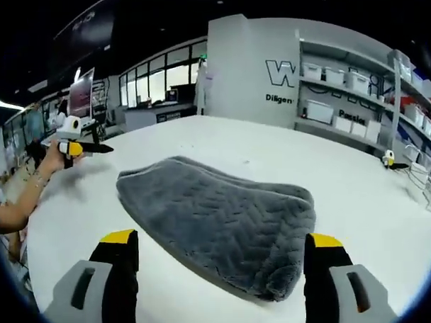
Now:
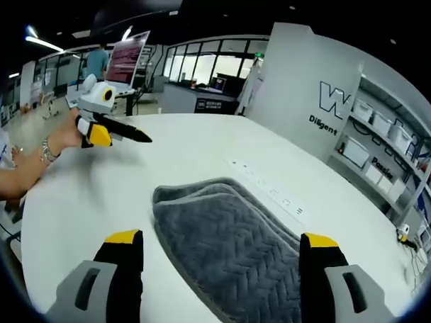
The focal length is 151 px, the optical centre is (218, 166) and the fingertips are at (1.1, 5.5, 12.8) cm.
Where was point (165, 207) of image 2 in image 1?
[124, 180]
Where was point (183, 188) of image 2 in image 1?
[139, 170]
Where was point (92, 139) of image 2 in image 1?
[71, 152]
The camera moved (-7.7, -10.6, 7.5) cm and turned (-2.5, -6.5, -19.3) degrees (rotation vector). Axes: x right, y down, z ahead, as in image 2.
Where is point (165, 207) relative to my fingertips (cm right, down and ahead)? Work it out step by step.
Same point in image 1: (124, 180)
Lens distortion: too large to triangulate
Depth by eye ≈ 21.1 cm
Right of the camera ≈ -7.9 cm
Down from the camera ≈ 6.3 cm
From the fingertips = (right, down, depth) − fingertips = (-7.9, 6.3, 21.1) − (1.1, 5.5, 12.8) = (-9.0, 0.8, 8.3) cm
Between the fingers? no
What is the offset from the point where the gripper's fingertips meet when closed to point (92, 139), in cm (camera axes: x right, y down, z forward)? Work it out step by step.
Same point in image 1: (71, 152)
Lens distortion: too large to triangulate
Depth by eye ≈ 17.7 cm
Right of the camera ≈ -20.4 cm
Down from the camera ≈ -4.3 cm
From the fingertips = (right, down, depth) − fingertips = (-20.4, -4.3, 17.7) − (1.1, 5.5, 12.8) = (-21.5, -9.8, 4.9) cm
Between the fingers? no
